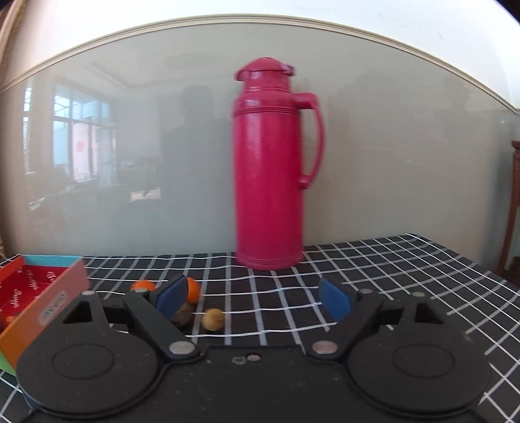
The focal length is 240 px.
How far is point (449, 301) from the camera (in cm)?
25.8
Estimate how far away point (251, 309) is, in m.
0.306
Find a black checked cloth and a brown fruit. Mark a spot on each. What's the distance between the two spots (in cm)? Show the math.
Black checked cloth: pixel (268, 307), depth ≈ 30.9 cm
Brown fruit: pixel (214, 318), depth ≈ 25.6 cm
Difference in the image plane ≈ 6.4 cm
Depth difference = 30.9 − 25.6 = 5.3 cm
Distance = √(difference in the image plane² + depth difference²) = √(6.4² + 5.3²) = 8.3 cm
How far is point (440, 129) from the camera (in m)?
0.518
